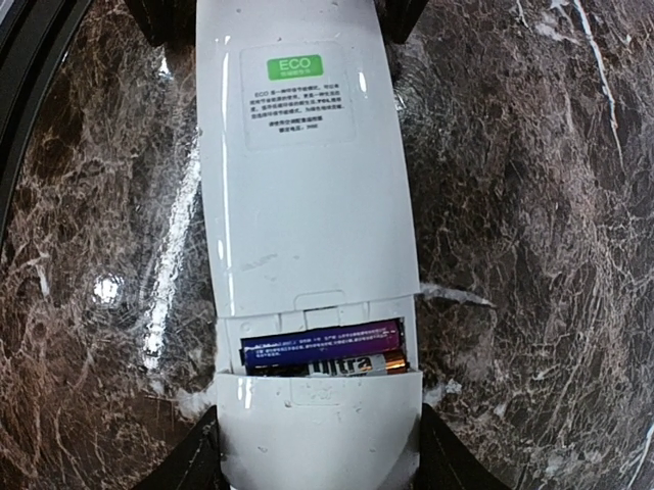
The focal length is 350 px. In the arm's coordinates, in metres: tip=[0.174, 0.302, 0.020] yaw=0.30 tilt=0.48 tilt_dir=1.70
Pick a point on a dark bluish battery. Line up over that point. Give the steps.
Dark bluish battery: pixel (302, 347)
Going straight down, the gripper lands at: (318, 423)
Offset right in the image ≈ -0.005 m
Offset up in the image ≈ 0.026 m
Image right, in the arm's axes = (cos(yaw), sin(yaw)) = (cos(0.30), sin(0.30)) = (0.955, 0.296)
Image up, in the arm's axes = (-sin(yaw), cos(yaw)) = (-0.296, 0.955)
Move = offset right × image right + offset up × image up = -0.005 × (0.955, 0.296) + 0.026 × (-0.296, 0.955) = (-0.012, 0.023) m
Target = tip + move = (0.174, 0.302) + (-0.012, 0.023) = (0.162, 0.325) m
Length of the move = √((-0.012)² + 0.023²) = 0.026 m
Lined up before moving (within 0.02 m)? 0.026 ≥ 0.02, so no
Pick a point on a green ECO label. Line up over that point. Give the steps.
Green ECO label: pixel (296, 66)
Going straight down, the gripper lands at: (318, 423)
Offset right in the image ≈ -0.007 m
Offset up in the image ≈ 0.100 m
Image right, in the arm's axes = (cos(yaw), sin(yaw)) = (cos(0.30), sin(0.30)) = (0.955, 0.296)
Image up, in the arm's axes = (-sin(yaw), cos(yaw)) = (-0.296, 0.955)
Move = offset right × image right + offset up × image up = -0.007 × (0.955, 0.296) + 0.100 × (-0.296, 0.955) = (-0.036, 0.093) m
Target = tip + move = (0.174, 0.302) + (-0.036, 0.093) = (0.138, 0.395) m
Length of the move = √((-0.036)² + 0.093²) = 0.100 m
Lined up before moving (within 0.02 m)? 0.100 ≥ 0.02, so no
